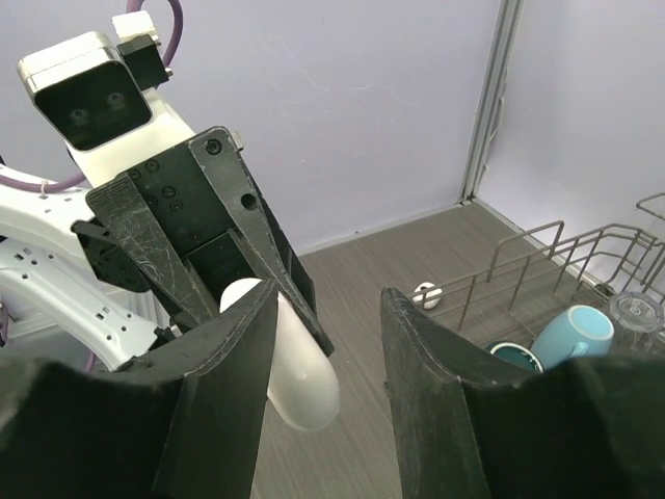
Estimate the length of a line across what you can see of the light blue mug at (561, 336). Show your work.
Real size: about 10.6 cm
Edge pixels: (533, 344), (612, 324)
Size in pixels = sqrt((612 - 533)^2 + (344 - 324)^2) = 81 px
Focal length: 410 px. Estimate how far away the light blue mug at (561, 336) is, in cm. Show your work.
Depth = focal length * real size / size in pixels = 410 * 10.6 / 81 = 53.7 cm
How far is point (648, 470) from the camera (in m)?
0.029
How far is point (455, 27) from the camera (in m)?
0.757
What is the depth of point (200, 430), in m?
0.068
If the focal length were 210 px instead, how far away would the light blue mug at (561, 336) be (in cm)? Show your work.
Depth = focal length * real size / size in pixels = 210 * 10.6 / 81 = 27.5 cm
